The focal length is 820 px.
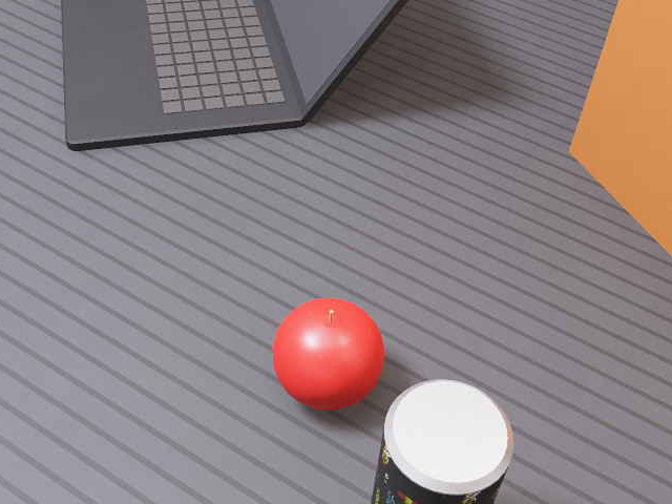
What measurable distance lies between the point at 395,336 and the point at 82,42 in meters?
0.454

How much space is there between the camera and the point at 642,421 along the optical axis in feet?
1.855

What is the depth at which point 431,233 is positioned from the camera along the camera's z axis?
2.233 ft

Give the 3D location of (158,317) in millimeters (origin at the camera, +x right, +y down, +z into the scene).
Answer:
(-130, 48, 607)

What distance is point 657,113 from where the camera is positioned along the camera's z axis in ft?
2.117

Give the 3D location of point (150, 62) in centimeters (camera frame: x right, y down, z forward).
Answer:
(-18.0, -18.4, 80.5)

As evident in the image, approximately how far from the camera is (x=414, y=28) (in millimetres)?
894

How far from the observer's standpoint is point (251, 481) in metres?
0.522

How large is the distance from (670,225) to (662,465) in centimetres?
21.4

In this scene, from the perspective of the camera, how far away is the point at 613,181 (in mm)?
717

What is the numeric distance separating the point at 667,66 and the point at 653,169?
0.087 meters

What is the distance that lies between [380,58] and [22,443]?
1.696 feet

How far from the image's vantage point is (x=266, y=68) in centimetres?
80.8

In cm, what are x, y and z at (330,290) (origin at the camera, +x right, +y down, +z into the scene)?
(-0.4, 2.9, 63.3)

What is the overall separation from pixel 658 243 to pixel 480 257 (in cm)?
15.6

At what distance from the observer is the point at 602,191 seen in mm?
727

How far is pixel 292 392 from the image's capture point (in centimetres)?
53.2
